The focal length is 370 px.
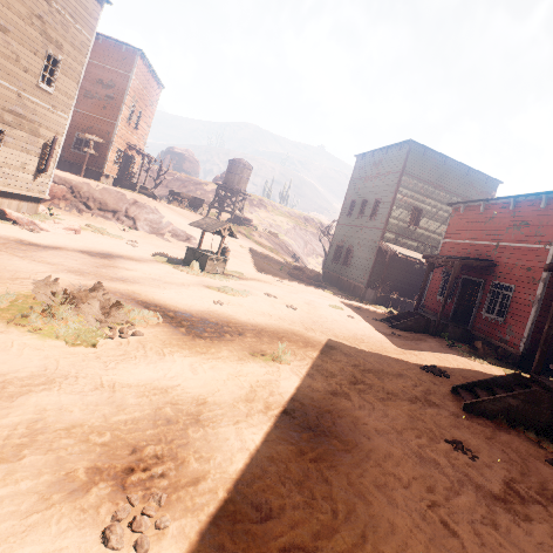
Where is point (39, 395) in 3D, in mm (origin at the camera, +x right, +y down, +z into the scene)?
(-2557, 1277, 4489)

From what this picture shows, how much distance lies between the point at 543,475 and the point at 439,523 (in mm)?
3073

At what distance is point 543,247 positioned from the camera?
13.1 metres

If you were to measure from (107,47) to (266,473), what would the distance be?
35396 mm

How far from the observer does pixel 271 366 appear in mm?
7290

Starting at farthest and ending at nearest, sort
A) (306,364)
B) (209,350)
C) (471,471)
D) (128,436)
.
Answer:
(306,364) > (209,350) > (471,471) > (128,436)

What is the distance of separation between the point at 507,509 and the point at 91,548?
180 inches

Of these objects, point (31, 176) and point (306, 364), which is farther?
point (31, 176)

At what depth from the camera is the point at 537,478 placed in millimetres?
5518

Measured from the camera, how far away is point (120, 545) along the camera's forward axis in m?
2.92

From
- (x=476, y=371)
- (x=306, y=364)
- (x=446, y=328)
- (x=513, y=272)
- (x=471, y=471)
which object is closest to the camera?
(x=471, y=471)

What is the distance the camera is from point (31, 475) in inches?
134

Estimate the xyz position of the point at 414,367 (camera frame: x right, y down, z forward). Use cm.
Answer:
(390, 253, 1037)

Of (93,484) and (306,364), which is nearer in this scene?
(93,484)

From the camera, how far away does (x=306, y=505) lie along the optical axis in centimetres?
382

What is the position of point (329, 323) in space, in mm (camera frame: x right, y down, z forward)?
(1912, 1615, 13051)

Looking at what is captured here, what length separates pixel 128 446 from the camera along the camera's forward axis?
4030 millimetres

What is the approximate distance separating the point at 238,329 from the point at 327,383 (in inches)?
110

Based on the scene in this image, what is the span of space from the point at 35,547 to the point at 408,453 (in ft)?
14.1

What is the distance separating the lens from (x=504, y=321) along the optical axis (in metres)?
14.2

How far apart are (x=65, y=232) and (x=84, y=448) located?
14.7 meters

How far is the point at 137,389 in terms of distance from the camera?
204 inches

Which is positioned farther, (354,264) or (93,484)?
(354,264)
